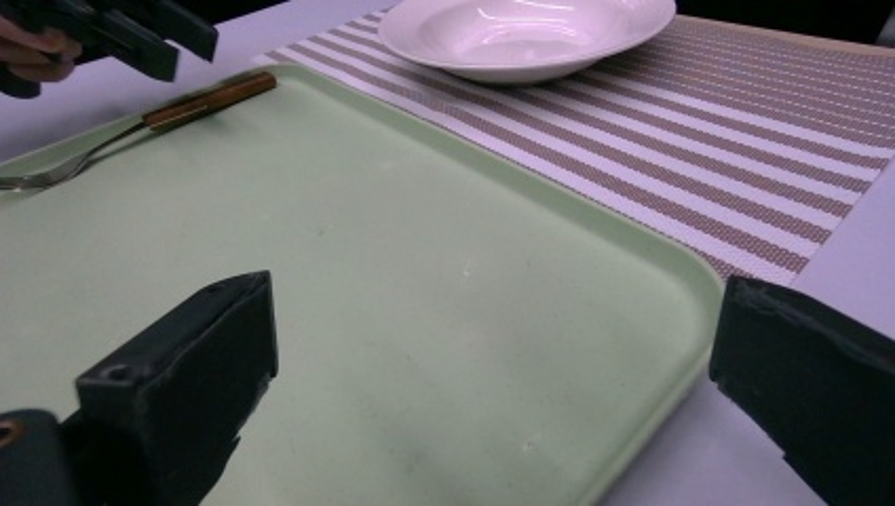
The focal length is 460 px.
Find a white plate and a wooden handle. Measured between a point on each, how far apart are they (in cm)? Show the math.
White plate: pixel (499, 41), depth ~ 37.3 cm
Wooden handle: pixel (176, 114), depth ~ 33.2 cm
Gap across the image ~ 25.1 cm
Depth gap = 37.3 - 33.2 = 4.1 cm
Straight-line distance = sqrt(gap across the image**2 + depth gap**2) = sqrt(25.1**2 + 4.1**2) = 25.4 cm
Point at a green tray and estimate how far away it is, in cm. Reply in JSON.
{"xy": [494, 317], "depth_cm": 17.9}
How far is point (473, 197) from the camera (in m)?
0.234
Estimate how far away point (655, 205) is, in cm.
21.8
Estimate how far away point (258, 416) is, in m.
0.160
